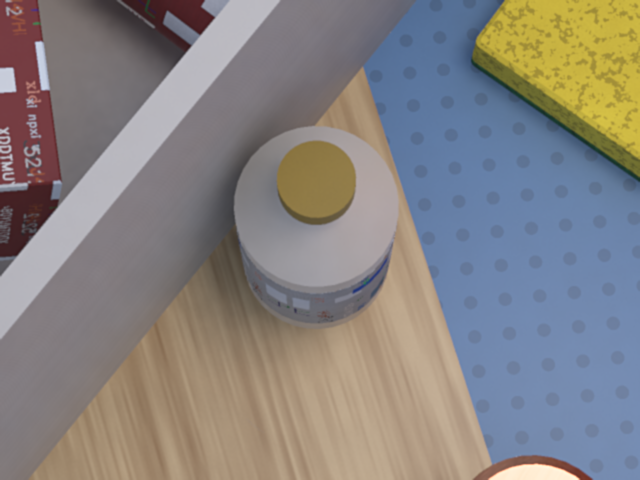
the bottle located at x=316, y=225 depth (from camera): 0.754 m
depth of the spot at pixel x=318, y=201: 0.739 m
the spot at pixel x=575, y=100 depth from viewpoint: 0.867 m
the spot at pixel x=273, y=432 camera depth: 0.868 m
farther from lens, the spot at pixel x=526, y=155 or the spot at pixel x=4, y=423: The spot at pixel x=526, y=155
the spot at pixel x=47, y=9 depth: 0.906 m
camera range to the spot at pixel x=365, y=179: 0.767 m
